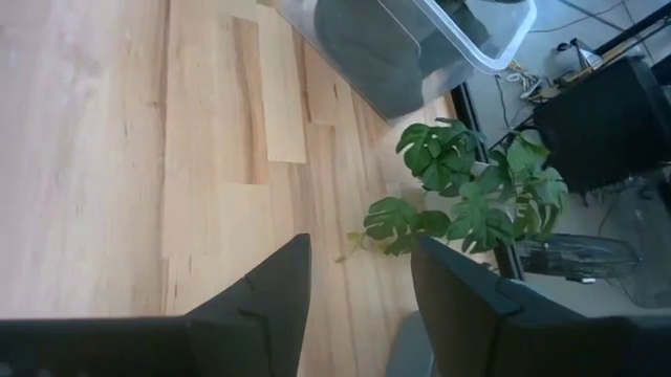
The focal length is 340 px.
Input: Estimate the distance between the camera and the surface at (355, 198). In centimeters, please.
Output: 37.1 centimeters
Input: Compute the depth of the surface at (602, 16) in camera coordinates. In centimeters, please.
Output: 347.2 centimeters
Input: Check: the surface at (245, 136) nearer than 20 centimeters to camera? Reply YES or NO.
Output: NO
